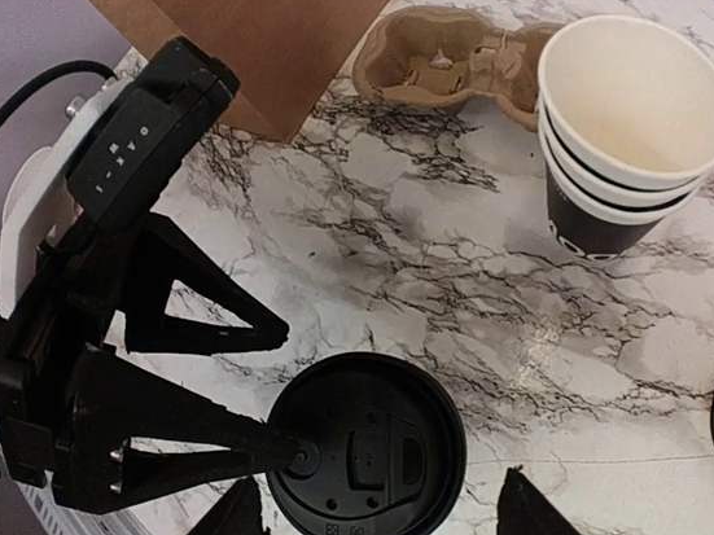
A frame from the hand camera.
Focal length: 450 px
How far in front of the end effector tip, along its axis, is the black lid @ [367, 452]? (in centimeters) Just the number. 5.5
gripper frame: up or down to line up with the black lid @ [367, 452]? down
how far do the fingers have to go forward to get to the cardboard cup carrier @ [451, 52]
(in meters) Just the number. 0.325
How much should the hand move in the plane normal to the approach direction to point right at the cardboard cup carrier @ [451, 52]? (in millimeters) right 64, then up 105
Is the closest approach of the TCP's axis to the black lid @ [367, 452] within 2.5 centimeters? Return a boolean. False
